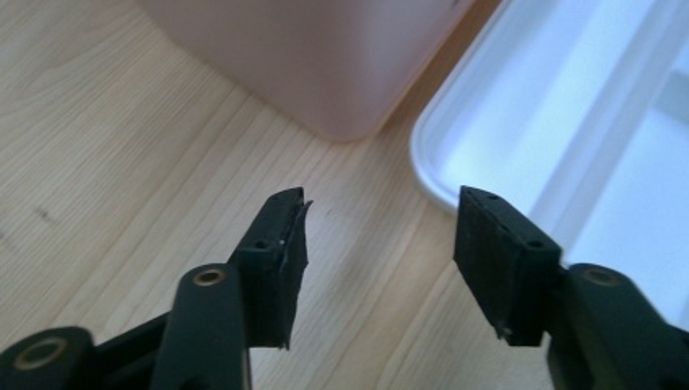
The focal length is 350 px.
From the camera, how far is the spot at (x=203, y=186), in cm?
17.7
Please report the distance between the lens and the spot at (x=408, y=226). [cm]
16.7
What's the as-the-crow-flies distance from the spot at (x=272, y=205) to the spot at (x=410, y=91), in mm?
122
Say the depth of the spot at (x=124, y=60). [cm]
20.0
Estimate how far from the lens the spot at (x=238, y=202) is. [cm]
17.4
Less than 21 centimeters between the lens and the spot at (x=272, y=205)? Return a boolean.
True
